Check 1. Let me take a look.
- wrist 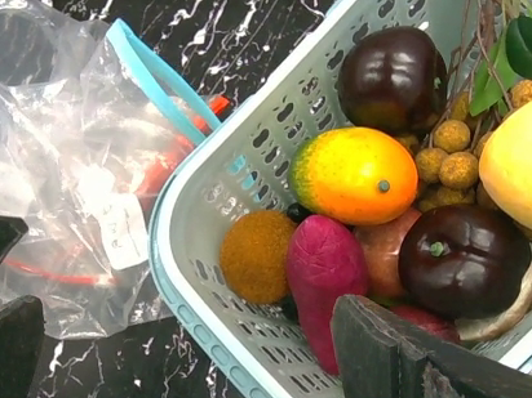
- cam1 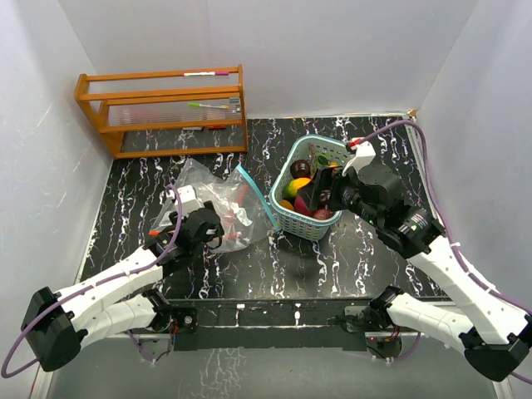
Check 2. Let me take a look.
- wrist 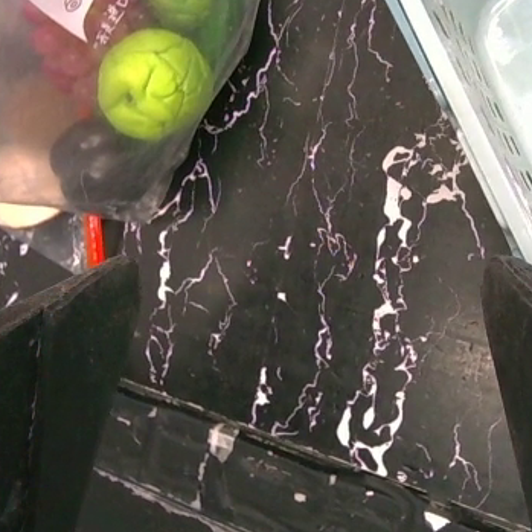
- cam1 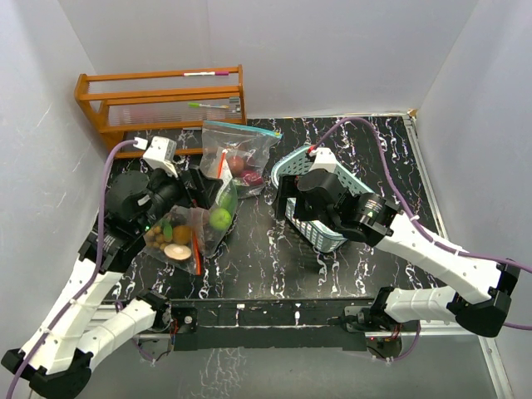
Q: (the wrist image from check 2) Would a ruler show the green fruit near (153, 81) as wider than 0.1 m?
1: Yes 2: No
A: 2
